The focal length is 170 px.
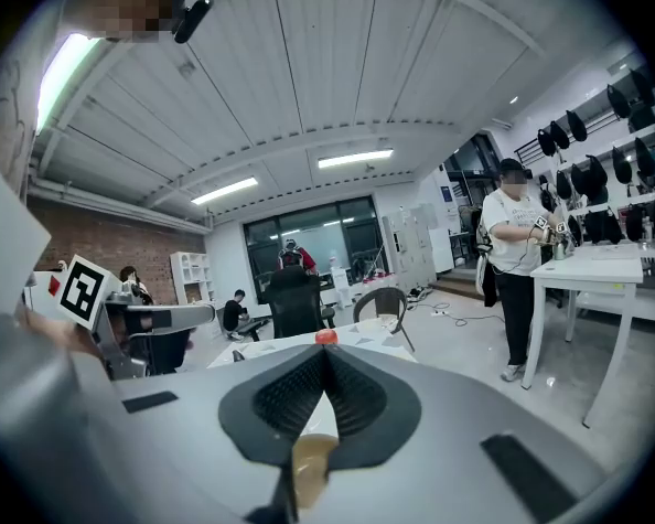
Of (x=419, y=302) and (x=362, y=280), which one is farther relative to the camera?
(x=362, y=280)

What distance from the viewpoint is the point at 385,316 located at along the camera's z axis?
5.105 feet

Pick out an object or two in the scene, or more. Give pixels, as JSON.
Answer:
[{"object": "bowl", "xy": [307, 460]}]

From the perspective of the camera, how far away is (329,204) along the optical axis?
415.5cm

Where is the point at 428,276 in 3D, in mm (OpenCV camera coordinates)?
(2284, 324, 3448)

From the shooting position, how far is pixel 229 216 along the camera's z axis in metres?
3.84

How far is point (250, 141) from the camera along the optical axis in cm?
189.4

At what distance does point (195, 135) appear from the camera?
4.663 ft

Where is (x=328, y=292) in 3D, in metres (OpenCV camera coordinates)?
(0.014, 0.714, 3.802)

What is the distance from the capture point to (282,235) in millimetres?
4135

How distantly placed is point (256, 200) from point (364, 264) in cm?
311.1

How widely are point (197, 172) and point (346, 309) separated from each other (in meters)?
3.66

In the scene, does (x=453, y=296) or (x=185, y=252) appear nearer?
(x=453, y=296)

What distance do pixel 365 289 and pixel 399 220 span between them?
1.71 m

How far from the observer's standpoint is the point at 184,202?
2.70 metres

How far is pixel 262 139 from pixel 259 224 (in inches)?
95.96

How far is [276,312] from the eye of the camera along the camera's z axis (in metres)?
1.40
